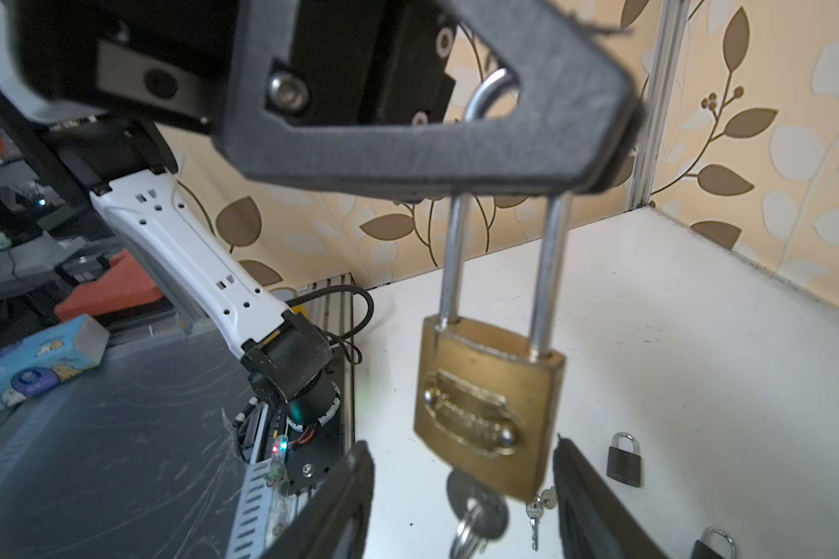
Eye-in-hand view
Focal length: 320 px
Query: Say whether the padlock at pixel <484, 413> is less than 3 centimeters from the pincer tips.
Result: nope
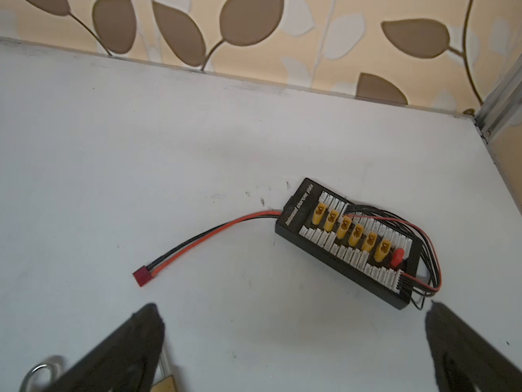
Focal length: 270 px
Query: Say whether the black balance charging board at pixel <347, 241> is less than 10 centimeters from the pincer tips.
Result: nope
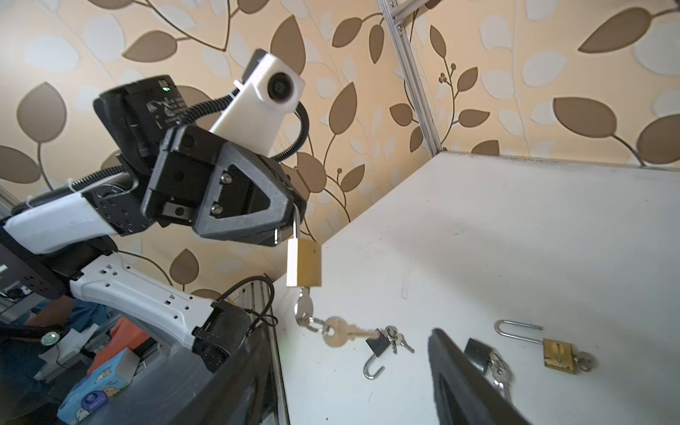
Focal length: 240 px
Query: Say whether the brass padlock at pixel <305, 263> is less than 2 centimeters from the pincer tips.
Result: nope
